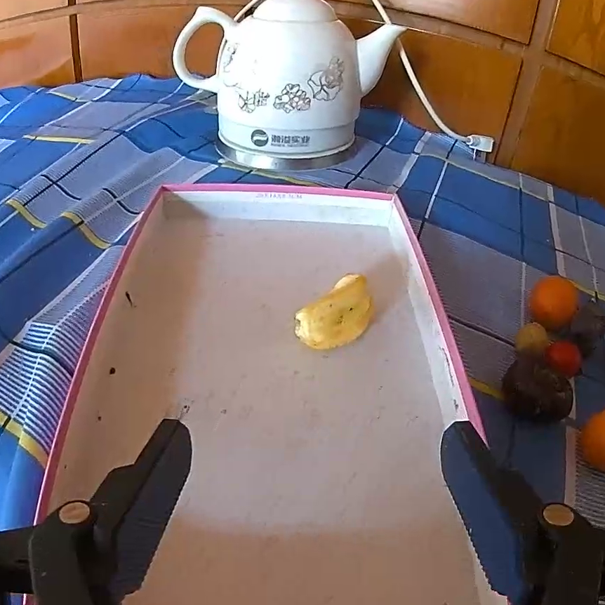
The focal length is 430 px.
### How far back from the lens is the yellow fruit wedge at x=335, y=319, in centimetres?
About 22.6 centimetres

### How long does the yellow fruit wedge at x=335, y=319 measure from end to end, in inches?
About 1.7 inches

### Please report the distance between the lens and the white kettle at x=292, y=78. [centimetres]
About 34.3 centimetres

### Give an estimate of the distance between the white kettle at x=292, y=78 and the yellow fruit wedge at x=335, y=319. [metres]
About 0.242 metres

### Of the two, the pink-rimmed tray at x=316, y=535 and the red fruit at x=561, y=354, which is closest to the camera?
The pink-rimmed tray

